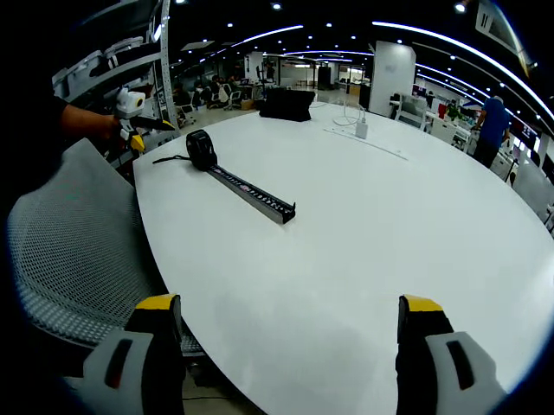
The spot at (275, 341) has a depth from the camera of 0.138 metres.
The spot at (285, 345) has a depth from the camera of 0.136 metres.
The spot at (231, 64) has a depth from the camera of 4.172 metres.
The spot at (201, 239) has a depth from the camera of 0.231 metres.
The spot at (222, 299) has a depth from the camera of 0.170 metres.
